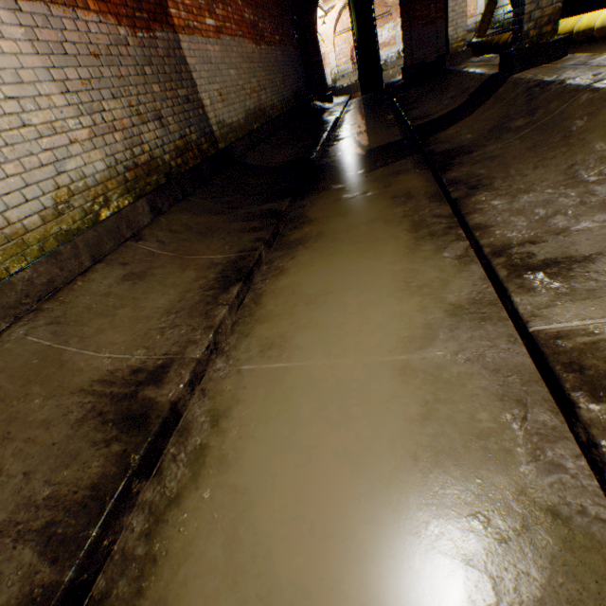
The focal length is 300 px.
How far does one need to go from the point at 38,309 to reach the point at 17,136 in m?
1.37

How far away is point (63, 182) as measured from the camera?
2.62m

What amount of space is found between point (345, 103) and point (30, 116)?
12.5 m

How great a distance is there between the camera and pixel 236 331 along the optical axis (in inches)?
81.5

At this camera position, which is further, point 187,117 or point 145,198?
point 187,117

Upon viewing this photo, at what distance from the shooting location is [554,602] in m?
0.76

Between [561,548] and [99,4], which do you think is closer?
[561,548]

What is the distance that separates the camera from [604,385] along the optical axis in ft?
3.28

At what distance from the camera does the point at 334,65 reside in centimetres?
2405

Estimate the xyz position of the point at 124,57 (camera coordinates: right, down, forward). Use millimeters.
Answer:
(-2012, -2770, 3416)

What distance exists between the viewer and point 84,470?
1329 mm

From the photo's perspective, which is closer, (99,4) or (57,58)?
(57,58)

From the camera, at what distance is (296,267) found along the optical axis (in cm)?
256

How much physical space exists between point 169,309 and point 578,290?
240 cm

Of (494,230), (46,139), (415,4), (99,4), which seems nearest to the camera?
(494,230)

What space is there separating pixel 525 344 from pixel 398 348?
54 centimetres

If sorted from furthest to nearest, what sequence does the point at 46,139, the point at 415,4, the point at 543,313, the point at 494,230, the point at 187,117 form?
the point at 415,4
the point at 187,117
the point at 46,139
the point at 494,230
the point at 543,313

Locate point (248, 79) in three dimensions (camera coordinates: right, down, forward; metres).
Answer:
(-1.21, -5.00, 6.76)

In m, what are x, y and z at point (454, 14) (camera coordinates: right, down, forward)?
(3.78, -7.17, 7.54)

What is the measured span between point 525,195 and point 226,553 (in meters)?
2.64

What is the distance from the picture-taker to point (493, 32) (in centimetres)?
2050

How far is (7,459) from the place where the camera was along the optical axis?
1.43m

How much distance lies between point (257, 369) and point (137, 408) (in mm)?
629
